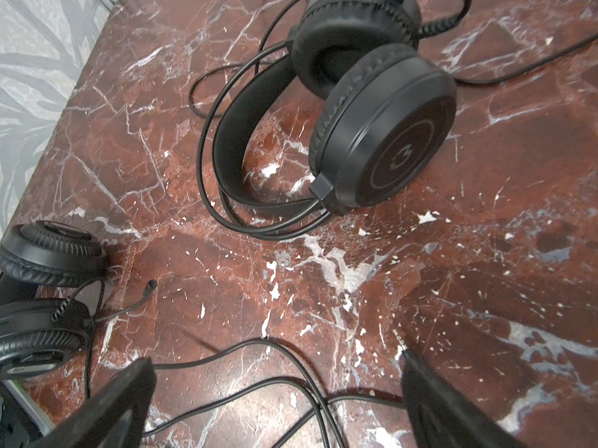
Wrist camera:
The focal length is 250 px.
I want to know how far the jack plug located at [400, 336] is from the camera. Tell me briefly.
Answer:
197 millimetres or so.
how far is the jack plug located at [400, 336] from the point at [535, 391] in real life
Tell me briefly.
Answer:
~76 millimetres
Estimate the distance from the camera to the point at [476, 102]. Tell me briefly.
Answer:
About 230 millimetres from the camera.
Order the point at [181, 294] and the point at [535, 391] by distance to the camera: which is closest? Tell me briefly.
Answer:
The point at [535, 391], by the look of it.
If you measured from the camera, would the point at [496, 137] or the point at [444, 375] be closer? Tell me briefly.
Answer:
It looks like the point at [444, 375] is nearer.
